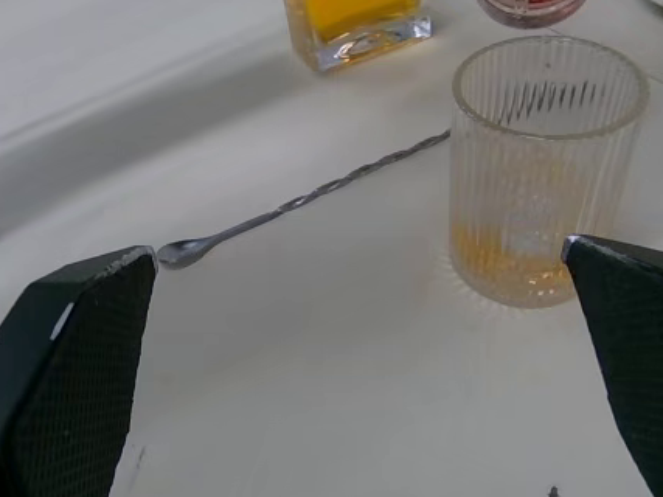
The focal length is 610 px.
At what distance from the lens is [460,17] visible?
1.458ft

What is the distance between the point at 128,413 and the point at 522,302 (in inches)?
8.40

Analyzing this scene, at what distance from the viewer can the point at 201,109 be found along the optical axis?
39.9 centimetres

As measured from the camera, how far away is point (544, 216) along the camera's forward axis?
235mm

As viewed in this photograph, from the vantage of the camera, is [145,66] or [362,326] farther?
[145,66]

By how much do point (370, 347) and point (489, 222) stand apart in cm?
7.2

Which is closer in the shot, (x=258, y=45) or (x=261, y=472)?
(x=261, y=472)

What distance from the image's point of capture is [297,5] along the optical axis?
393 mm

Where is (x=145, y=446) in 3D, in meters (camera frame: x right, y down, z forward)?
(-0.074, 0.079, 0.243)

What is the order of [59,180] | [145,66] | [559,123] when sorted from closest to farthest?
1. [559,123]
2. [59,180]
3. [145,66]

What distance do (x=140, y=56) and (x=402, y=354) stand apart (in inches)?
12.74

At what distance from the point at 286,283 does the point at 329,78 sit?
17.7cm

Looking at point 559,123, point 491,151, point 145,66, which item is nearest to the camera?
point 491,151

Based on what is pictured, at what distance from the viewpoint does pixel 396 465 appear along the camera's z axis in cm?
22.9

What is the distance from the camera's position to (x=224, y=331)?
0.907 feet

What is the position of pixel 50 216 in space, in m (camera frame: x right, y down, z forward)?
(-0.161, -0.018, 0.341)

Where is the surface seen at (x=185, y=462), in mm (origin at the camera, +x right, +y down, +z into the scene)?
(-57, 82, 237)

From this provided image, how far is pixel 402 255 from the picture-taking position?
0.296 metres

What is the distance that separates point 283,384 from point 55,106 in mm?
287

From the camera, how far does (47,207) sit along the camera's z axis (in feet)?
1.139

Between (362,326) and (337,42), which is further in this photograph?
(337,42)

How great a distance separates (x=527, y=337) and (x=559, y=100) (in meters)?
0.099

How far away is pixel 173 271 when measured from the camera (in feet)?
0.998
